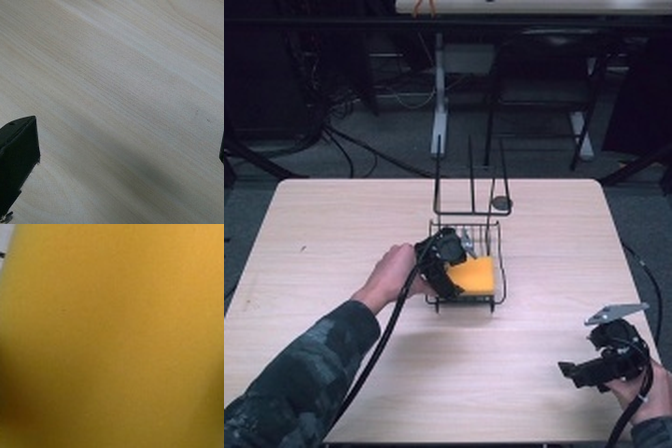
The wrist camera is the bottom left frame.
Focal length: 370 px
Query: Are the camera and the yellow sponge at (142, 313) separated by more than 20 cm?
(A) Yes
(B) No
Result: (B) No
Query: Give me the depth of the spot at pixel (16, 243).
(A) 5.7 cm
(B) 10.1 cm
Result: (B) 10.1 cm
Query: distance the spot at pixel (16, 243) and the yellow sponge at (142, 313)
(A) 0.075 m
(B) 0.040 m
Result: (B) 0.040 m
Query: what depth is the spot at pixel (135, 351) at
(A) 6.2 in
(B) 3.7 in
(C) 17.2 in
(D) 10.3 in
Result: (B) 3.7 in
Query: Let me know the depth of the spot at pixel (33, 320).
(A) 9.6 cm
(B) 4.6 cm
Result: (A) 9.6 cm
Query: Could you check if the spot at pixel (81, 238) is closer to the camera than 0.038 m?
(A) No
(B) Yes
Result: (A) No
